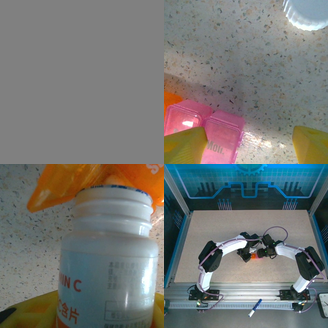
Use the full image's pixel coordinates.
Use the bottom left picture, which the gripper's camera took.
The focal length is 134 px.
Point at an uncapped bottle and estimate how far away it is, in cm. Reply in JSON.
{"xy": [108, 266], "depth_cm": 4.5}
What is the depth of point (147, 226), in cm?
5.4
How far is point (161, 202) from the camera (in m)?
0.075
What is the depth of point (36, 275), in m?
0.145
